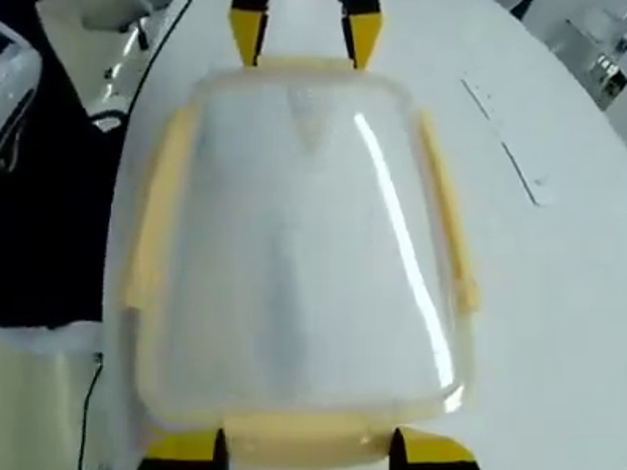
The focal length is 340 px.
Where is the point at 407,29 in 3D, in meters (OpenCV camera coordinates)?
(0.211, -0.479, 0.641)

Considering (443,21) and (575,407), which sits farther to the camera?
(443,21)

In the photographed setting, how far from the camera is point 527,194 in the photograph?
43.3 centimetres

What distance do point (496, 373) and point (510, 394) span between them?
3.2 cm

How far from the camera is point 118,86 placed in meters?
1.561

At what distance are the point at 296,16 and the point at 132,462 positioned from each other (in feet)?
2.595

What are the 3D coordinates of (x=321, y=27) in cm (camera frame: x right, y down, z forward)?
(1.8, -42.6, 58.7)

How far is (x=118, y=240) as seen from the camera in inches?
12.78

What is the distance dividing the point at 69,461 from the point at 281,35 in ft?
3.884

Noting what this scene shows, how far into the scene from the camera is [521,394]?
0.951 ft

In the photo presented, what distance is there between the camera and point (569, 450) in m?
0.258

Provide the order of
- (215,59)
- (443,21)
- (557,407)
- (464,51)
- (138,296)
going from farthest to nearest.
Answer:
(443,21) > (464,51) > (215,59) > (557,407) > (138,296)

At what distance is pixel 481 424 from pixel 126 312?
0.382 meters

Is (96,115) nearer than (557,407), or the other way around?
(557,407)

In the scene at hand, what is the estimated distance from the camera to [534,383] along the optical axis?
0.974 ft

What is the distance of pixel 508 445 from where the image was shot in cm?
26.1

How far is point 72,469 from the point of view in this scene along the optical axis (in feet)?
1.913

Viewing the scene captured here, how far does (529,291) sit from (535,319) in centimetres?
3.7

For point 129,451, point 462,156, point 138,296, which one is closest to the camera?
point 138,296

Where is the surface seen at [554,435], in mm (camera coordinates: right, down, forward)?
(294, 223, 267)

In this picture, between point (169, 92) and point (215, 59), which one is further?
point (215, 59)

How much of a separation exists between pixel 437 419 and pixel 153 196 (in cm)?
30.2

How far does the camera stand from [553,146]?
1.688 ft
